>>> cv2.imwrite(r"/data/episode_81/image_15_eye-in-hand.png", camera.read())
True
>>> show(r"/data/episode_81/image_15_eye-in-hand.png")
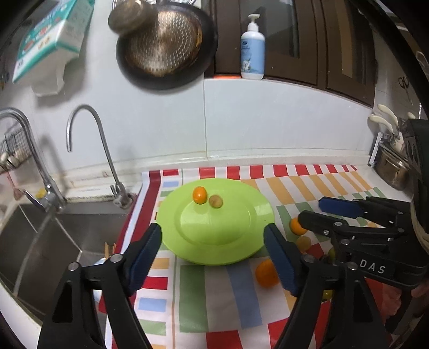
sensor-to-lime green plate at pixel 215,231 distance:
28 cm
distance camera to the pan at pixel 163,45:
23 cm
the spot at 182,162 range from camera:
42 cm
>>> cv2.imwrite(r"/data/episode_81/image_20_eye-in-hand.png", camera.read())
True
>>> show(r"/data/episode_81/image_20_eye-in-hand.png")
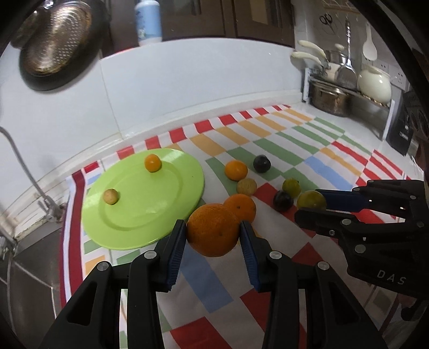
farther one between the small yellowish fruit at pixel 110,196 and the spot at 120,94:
the spot at 120,94
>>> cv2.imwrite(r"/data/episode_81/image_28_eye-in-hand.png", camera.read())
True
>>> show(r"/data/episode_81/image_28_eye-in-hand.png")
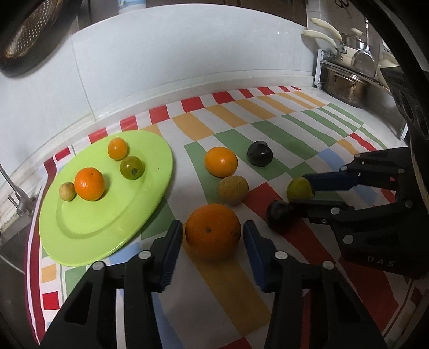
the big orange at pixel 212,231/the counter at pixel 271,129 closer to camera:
the big orange
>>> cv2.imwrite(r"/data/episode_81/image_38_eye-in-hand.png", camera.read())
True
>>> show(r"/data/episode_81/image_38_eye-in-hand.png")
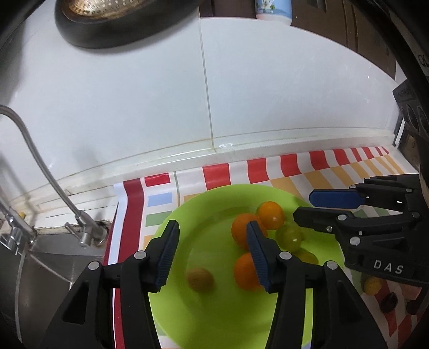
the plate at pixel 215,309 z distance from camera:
13 cm
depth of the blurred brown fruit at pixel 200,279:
14 cm
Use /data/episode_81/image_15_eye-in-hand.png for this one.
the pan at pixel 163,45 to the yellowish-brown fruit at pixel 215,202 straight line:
33 cm
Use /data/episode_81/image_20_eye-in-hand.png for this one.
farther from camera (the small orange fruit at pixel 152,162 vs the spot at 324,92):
the spot at 324,92
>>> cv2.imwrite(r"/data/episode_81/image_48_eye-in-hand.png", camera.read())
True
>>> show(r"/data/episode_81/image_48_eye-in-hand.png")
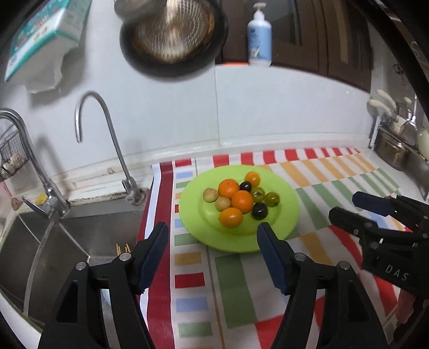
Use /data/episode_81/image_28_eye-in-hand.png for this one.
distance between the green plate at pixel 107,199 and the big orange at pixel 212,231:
14 cm
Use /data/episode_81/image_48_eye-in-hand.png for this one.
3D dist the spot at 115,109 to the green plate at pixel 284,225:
42 cm
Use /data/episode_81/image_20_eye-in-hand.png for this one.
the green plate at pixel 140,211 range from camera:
22 cm
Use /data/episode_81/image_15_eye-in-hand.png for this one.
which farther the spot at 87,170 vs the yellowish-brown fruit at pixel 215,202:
the spot at 87,170
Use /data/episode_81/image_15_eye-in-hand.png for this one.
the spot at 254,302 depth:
18 cm
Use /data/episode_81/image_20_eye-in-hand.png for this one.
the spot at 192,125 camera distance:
41 cm
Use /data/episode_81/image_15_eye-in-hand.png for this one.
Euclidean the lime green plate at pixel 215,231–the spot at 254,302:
14 cm
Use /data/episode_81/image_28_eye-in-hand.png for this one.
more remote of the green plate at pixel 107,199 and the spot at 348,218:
the green plate at pixel 107,199
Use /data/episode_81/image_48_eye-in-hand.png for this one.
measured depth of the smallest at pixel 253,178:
32 cm
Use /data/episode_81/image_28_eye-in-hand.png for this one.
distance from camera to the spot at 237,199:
14 cm
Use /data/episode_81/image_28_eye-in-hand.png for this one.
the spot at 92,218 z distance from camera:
15 cm
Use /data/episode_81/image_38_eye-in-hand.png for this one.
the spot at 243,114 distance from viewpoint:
23 cm
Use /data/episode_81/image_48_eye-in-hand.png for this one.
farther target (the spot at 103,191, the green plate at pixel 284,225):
the spot at 103,191
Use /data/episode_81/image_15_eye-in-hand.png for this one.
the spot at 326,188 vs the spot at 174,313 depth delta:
21 cm
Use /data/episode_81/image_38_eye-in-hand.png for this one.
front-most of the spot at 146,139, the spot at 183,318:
the spot at 183,318
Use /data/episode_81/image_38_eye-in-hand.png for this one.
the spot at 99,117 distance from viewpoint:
18 cm
